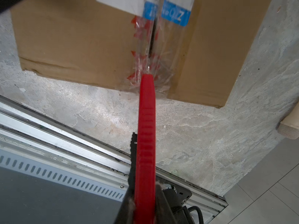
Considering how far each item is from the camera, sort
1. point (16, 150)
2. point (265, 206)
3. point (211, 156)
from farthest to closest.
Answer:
point (265, 206)
point (211, 156)
point (16, 150)

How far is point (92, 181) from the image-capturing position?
294mm

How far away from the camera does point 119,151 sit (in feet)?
0.97

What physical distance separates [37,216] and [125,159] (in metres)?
0.27

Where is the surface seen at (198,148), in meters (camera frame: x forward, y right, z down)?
(0.353, 0.135, 0.098)

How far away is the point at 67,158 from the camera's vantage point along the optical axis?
0.854 feet

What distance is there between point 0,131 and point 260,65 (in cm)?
54.1

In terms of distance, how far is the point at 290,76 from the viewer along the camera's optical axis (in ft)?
1.12

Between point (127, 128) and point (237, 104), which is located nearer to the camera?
point (127, 128)

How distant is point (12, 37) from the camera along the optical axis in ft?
0.59

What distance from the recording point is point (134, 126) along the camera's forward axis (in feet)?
0.92

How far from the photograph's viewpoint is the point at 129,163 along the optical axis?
1.014ft

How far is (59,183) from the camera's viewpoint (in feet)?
0.90

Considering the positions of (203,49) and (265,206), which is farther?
(265,206)

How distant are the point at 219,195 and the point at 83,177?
479 mm

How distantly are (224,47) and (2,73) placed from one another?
309mm

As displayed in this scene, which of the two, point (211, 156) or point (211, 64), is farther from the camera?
point (211, 156)

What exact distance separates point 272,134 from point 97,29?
534 mm

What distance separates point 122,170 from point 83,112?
0.17m

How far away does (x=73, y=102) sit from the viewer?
0.23 m

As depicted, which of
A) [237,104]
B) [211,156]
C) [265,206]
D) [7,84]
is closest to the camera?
[7,84]

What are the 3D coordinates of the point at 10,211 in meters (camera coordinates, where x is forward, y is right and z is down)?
(0.263, -0.333, 0.220)

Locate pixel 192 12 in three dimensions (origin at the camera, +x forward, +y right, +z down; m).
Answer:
(0.114, 0.035, -0.077)
